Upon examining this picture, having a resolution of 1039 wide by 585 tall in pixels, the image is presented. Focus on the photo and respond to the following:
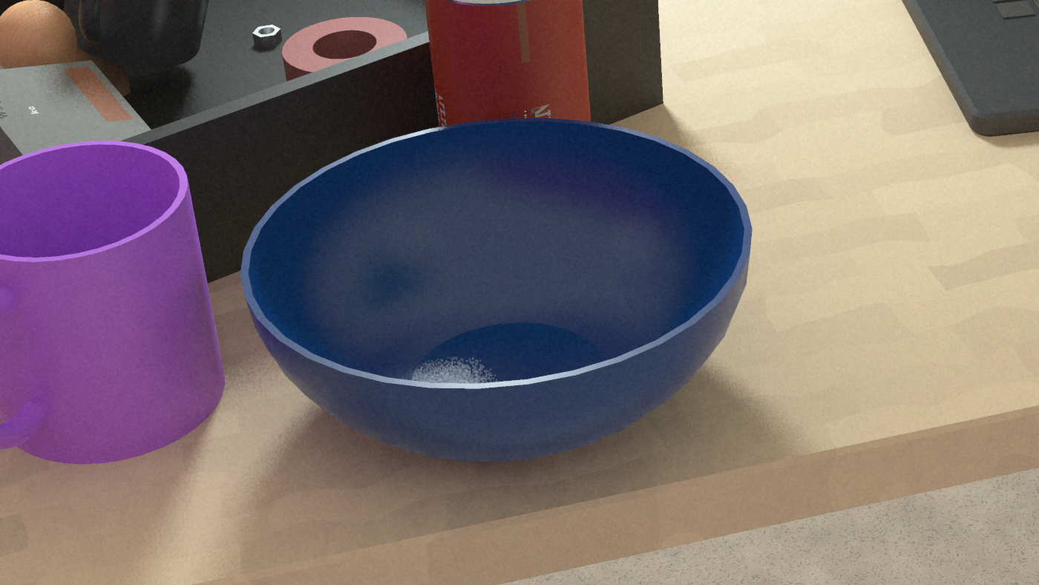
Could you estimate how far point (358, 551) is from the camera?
77.3 cm

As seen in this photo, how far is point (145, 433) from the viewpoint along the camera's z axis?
32.58 inches

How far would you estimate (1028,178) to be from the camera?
3.123ft

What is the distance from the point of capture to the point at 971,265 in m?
0.897

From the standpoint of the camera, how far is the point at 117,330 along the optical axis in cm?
80.1

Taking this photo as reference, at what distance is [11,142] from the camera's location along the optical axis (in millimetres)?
943

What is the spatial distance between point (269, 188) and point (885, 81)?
1.017 feet

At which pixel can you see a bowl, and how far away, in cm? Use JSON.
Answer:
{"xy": [499, 283], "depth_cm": 89.5}

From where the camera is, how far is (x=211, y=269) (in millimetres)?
932

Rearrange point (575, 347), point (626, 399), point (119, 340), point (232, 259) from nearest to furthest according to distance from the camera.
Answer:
point (626, 399) < point (119, 340) < point (575, 347) < point (232, 259)

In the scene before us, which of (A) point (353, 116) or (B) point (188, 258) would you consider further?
(A) point (353, 116)

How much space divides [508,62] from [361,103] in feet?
0.277

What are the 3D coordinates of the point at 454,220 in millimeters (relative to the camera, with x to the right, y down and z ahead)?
(-27, -30, 900)

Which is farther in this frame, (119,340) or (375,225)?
(375,225)

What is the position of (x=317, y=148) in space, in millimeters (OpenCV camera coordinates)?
(-88, -63, 936)

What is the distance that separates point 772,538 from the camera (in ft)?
5.966

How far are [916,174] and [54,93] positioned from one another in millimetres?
392
